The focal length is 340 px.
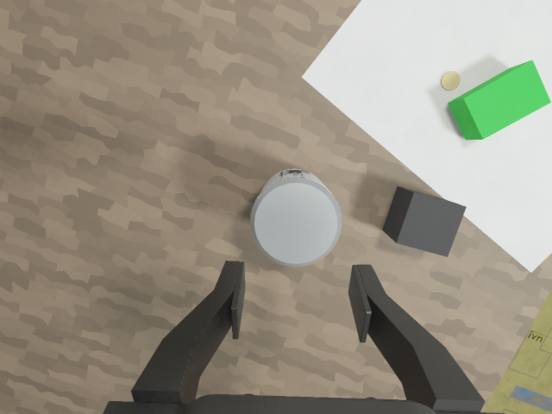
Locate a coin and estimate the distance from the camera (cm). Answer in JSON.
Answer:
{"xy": [450, 80], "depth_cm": 35.2}

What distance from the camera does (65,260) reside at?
40.5 cm

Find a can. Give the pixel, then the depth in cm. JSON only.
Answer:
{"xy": [295, 219], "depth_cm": 27.3}

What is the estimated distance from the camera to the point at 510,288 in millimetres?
390

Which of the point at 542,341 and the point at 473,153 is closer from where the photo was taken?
the point at 473,153

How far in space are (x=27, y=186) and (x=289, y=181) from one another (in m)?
0.316

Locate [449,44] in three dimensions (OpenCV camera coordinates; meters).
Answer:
(0.175, -0.164, 0.348)

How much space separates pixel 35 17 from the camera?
35.8 cm

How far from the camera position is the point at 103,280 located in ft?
1.336

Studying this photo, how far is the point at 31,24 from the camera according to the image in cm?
36.0

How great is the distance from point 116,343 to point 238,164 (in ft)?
0.875

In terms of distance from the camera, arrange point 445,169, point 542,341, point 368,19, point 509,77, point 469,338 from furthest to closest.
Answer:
1. point 542,341
2. point 469,338
3. point 445,169
4. point 368,19
5. point 509,77

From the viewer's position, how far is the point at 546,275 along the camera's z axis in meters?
0.386

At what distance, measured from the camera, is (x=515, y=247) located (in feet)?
1.252

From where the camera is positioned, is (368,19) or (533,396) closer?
(368,19)

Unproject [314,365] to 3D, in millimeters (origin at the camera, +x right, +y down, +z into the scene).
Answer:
(46, 191, 416)

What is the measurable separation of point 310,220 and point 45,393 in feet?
1.395

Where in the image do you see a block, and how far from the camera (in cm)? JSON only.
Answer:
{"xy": [423, 221], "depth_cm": 32.9}

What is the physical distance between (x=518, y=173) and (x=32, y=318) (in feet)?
1.913

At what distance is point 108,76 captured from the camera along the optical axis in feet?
1.201
